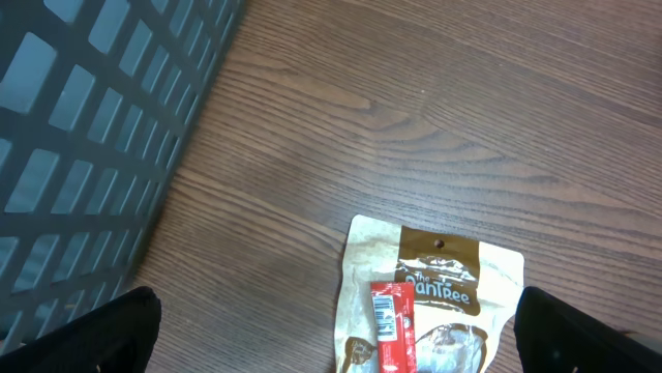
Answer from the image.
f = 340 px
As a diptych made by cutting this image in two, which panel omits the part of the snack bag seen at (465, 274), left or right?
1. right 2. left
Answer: 2.
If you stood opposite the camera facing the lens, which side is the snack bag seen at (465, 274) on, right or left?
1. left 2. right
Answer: 1.
